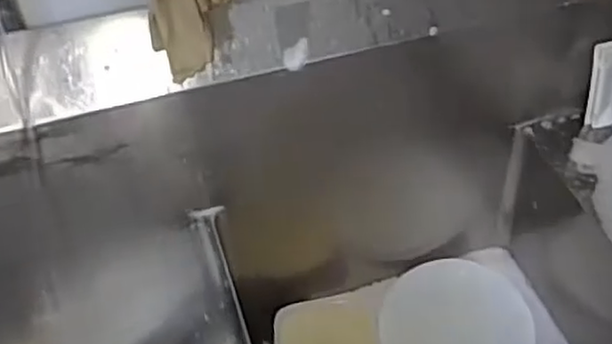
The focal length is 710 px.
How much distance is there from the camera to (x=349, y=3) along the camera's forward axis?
819 millimetres

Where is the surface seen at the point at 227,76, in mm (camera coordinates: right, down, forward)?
(-86, -107, 808)

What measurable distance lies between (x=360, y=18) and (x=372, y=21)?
0.014m

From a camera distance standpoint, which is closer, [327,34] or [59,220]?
[327,34]

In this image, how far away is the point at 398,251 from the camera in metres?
1.149

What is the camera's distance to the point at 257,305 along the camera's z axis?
1.027m

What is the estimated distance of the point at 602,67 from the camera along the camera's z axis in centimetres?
90.9

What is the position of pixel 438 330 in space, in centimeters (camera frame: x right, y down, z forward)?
(19.4, 23.2, 101.6)

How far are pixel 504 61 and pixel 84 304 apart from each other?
0.691 m

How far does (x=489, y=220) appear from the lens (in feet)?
3.708

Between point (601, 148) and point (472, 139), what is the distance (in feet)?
0.718

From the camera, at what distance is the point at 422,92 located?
108.4 centimetres

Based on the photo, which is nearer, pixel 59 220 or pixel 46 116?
pixel 46 116

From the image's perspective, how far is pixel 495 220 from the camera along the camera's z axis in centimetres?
112.5

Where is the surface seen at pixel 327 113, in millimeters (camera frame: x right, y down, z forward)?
(35, -89, 1082)

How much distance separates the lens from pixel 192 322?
1.064 metres

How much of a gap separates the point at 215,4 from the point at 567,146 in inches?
19.76

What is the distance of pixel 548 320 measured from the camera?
100.9cm

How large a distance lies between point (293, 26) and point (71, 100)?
25.5 centimetres

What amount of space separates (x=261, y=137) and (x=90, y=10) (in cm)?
34.3
